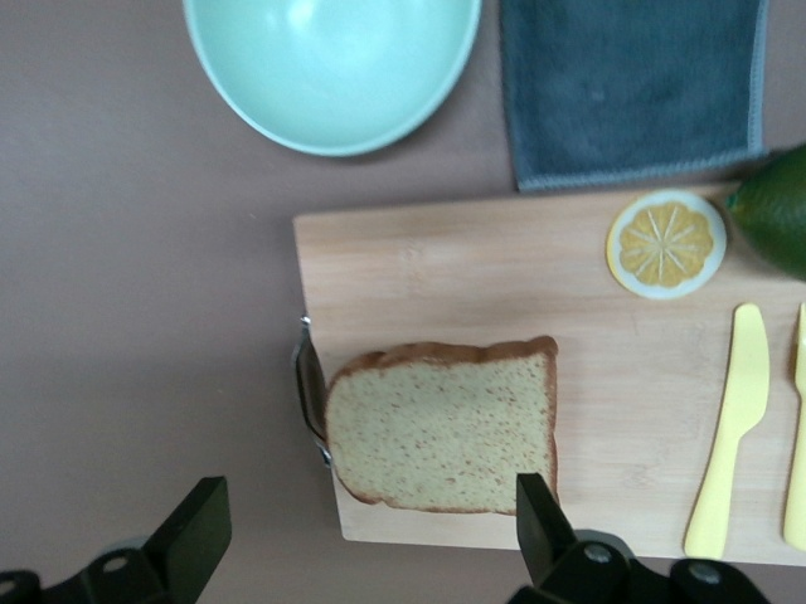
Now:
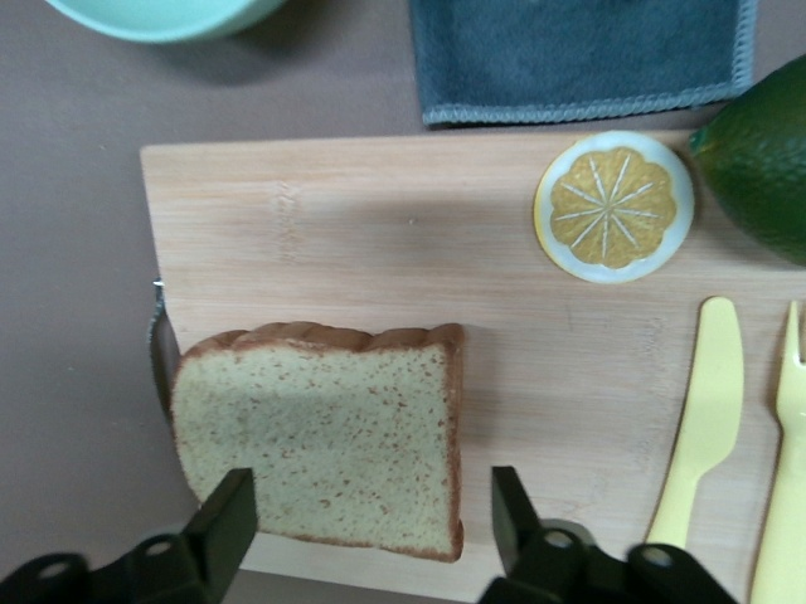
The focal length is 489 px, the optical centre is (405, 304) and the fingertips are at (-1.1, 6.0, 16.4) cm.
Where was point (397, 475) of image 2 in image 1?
[509, 453]
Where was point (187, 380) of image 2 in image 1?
[338, 394]
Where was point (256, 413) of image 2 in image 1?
[396, 415]
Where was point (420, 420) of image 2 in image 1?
[527, 411]
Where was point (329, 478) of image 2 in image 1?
[454, 461]
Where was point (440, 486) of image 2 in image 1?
[542, 459]
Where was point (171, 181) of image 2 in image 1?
[319, 242]
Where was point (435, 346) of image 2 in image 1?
[538, 354]
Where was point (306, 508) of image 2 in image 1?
[435, 486]
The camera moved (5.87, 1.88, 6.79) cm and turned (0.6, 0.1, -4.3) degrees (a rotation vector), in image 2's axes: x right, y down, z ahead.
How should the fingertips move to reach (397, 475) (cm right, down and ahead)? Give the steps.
Same point in image 1: (509, 453)
Lens distortion: small
Without the rotation = (509, 453) rotated by (-0.6, -0.1, 4.3) degrees = (497, 466)
Shift in x = 497 - 397 = 100 px
Pixels from centre = 497 - 405 = 92 px
Depth = (focal length * move right - pixels from centre * move ahead) / shift = (489 * 5.87 - 92 * 6.79) / 100 = (2870.43 - 624.68) / 100 = 2245.75 / 100 = 22.5 cm
Right of the camera = (x - centre x) * depth / focal length = (397 - 405) * 22.5 / 489 = -0.4 cm
Down from the camera = (y - centre y) * depth / focal length = (475 - 304) * 22.5 / 489 = 7.9 cm
From the fingertips = (right, down, depth) - fingertips = (-0.4, 7.9, 22.5) - (-1.1, 6.0, 16.4) = (0.7, 1.9, 6.1) cm
Between the fingers? no
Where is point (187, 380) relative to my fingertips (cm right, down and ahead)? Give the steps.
Same point in image 1: (338, 394)
Lens distortion: small
Without the rotation = (338, 394) rotated by (-0.6, -0.1, 4.3) degrees = (330, 394)
Shift in x = 330 - 187 = 143 px
Pixels from centre = 330 - 405 = -75 px
Depth = (focal length * move right - pixels from centre * move ahead) / shift = (489 * 5.87 - (-75) * 6.79) / 143 = (2870.43 - (-509.25)) / 143 = 3379.68 / 143 = 23.6 cm
Right of the camera = (x - centre x) * depth / focal length = (187 - 405) * 23.6 / 489 = -10.5 cm
Down from the camera = (y - centre y) * depth / focal length = (380 - 304) * 23.6 / 489 = 3.7 cm
From the fingertips = (right, down, depth) - fingertips = (-10.5, 3.7, 23.6) - (-1.1, 6.0, 16.4) = (-9.4, -2.3, 7.2) cm
Between the fingers? no
